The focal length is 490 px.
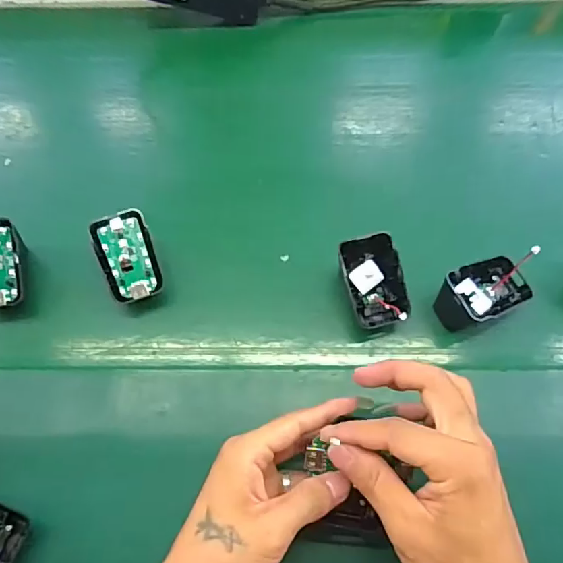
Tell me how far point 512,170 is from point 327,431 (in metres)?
0.34

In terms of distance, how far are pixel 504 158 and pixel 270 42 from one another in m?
0.27

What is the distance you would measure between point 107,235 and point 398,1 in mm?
403

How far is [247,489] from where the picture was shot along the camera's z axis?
0.881 ft

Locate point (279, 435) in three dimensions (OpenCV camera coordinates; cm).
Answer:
(-0.1, 9.3, 28.4)

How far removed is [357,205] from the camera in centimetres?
55.6

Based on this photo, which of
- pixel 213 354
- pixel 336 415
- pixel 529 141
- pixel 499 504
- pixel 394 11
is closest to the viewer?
pixel 499 504

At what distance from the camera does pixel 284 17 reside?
0.56 metres

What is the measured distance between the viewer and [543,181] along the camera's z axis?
1.522ft

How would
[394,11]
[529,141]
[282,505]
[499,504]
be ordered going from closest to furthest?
[499,504] → [282,505] → [529,141] → [394,11]

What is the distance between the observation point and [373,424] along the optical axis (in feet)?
0.88

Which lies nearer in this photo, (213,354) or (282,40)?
(213,354)

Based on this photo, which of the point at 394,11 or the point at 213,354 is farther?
the point at 394,11

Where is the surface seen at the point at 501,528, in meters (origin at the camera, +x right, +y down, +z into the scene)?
(0.108, 0.122, 0.234)

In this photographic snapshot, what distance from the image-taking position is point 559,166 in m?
0.46

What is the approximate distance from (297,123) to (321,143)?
0.04 meters

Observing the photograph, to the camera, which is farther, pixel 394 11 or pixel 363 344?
pixel 394 11

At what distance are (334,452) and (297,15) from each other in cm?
46.6

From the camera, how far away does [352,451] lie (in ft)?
0.89

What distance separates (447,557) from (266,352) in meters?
0.19

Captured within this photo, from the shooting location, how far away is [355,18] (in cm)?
55.6

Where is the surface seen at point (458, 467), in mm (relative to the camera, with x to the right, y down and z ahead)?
(87, 93, 238)

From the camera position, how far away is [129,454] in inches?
13.68
